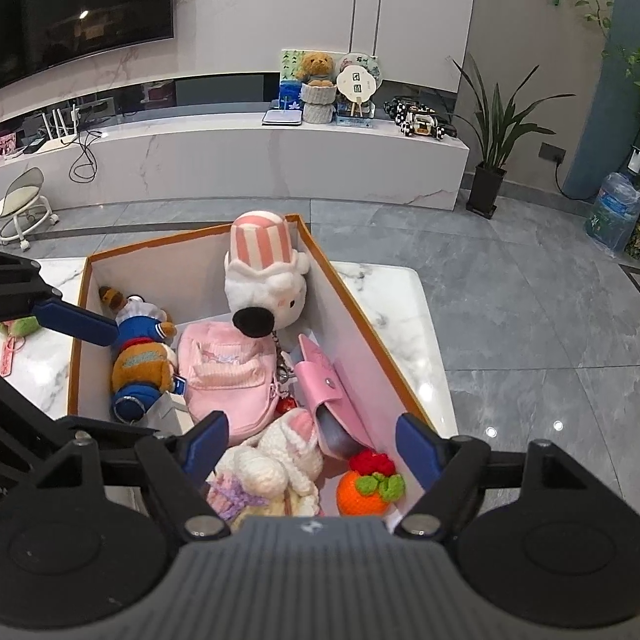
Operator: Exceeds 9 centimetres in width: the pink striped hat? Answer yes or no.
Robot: No
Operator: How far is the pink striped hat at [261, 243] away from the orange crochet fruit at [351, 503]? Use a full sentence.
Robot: The 3D distance between the pink striped hat at [261, 243] and the orange crochet fruit at [351, 503] comes to 21.9 centimetres.
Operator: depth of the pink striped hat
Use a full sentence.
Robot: The depth of the pink striped hat is 30.4 centimetres.
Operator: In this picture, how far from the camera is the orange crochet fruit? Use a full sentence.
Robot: Looking through the camera, the orange crochet fruit is about 24.7 centimetres away.
